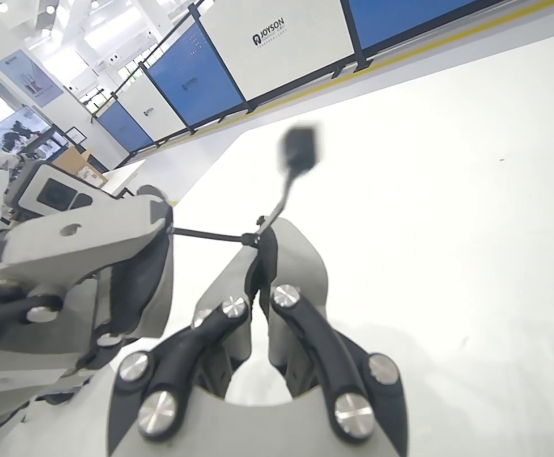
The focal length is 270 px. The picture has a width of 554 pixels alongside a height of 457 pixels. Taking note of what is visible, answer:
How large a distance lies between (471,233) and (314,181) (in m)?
0.197

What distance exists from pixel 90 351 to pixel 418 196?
290mm

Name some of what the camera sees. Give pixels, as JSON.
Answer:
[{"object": "thin black zip tie", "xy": [206, 236]}]

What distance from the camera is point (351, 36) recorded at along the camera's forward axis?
81.58 inches

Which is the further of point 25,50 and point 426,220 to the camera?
point 25,50

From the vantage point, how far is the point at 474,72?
34.7cm

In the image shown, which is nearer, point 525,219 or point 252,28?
point 525,219

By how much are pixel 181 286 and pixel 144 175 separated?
327.4cm

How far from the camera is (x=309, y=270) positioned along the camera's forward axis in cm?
9.8

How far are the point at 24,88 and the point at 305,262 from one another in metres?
5.259

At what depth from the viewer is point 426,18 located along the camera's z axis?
181.5 cm

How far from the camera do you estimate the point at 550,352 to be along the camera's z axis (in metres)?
0.145

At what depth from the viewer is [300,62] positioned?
7.724 ft

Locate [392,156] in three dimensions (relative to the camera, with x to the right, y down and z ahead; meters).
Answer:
(0.141, -0.086, 0.322)

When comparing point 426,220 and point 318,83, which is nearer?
point 426,220

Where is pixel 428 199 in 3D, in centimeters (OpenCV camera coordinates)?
(14.8, -2.7, 25.7)

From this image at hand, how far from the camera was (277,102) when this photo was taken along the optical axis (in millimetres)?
2548

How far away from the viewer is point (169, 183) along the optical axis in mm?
2527
